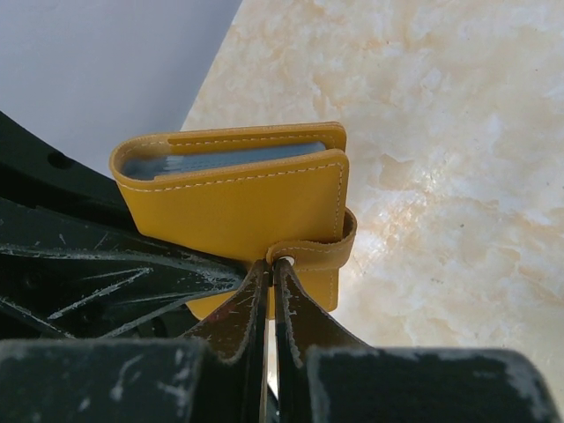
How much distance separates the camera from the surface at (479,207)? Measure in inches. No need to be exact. Looks like 11 in.
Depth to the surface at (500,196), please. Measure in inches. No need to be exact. Somewhere near 10 in.
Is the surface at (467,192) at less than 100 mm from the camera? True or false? False.
